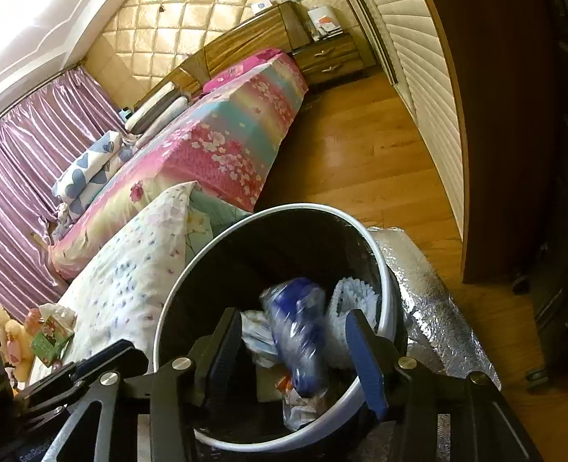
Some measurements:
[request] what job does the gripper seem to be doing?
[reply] it looks like it's dropping something into the bin or picking something out of it.
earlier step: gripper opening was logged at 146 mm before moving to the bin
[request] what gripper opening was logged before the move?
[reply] it was logged at 146 mm.
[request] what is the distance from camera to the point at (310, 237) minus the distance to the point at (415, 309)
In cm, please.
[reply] -9.8 centimeters
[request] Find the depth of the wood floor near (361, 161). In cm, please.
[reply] 98.9 centimeters
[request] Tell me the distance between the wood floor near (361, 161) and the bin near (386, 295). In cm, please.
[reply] 96.0 centimeters
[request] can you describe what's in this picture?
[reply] a gripper is held over an open round bin with a dark inside and a few items in it, in a bedroom with a wood floor and a bed with a colorful floral cover.
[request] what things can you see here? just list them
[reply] gripper, round bin, blue item, crumpled white stuff, bed, pillows, purple curtains, wood floor, silvery sheet
